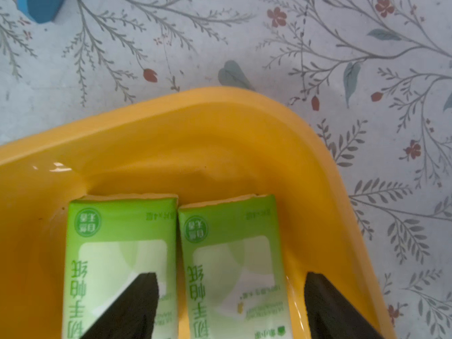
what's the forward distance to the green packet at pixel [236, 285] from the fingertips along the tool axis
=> 0.014 meters
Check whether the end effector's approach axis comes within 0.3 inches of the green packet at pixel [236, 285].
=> no
